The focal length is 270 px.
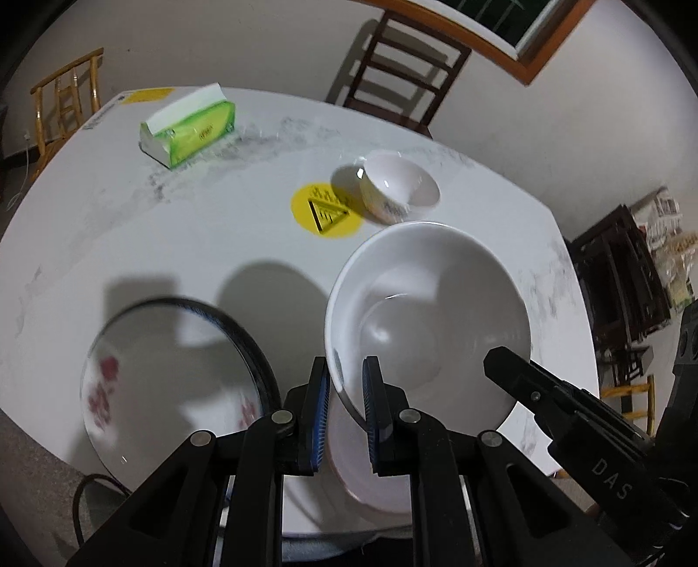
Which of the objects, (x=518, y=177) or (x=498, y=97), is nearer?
(x=498, y=97)

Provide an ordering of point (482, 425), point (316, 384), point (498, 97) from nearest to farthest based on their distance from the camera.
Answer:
point (316, 384)
point (482, 425)
point (498, 97)

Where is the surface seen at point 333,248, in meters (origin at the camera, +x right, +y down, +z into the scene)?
(-0.017, -0.058, 0.320)

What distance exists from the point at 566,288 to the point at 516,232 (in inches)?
8.01

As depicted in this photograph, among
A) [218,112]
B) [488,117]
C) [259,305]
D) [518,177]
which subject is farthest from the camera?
[518,177]

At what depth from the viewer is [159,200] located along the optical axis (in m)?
0.271

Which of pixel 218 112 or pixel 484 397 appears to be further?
pixel 218 112

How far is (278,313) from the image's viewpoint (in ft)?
0.877

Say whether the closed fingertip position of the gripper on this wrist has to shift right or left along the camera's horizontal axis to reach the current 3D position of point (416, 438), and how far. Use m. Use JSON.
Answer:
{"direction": "right", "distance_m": 0.020}

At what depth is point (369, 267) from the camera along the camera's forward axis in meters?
0.135

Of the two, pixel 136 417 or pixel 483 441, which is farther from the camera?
pixel 136 417

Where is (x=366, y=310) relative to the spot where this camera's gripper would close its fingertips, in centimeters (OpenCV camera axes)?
(1.1, -2.7, 2.5)

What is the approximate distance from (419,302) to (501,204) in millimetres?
521

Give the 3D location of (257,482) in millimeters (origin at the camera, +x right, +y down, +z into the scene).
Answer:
(-21, 44, 50)

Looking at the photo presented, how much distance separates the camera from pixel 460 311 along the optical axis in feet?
0.525

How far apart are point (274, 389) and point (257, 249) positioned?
0.519 ft

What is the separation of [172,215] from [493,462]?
0.364 metres

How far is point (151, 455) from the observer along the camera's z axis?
0.166 m

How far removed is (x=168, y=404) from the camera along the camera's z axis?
0.192 meters

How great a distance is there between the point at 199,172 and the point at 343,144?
0.249 meters

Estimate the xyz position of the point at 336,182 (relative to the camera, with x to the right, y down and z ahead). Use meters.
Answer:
(-0.016, -0.168, 0.370)

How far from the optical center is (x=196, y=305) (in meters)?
0.219

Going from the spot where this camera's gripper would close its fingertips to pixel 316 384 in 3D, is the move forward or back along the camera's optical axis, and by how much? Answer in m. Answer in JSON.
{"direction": "back", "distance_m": 0.034}

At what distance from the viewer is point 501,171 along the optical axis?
118.8cm

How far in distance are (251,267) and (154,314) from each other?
4.62 inches

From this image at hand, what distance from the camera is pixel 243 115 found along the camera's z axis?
0.384 meters

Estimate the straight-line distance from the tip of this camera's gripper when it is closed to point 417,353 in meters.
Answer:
0.057
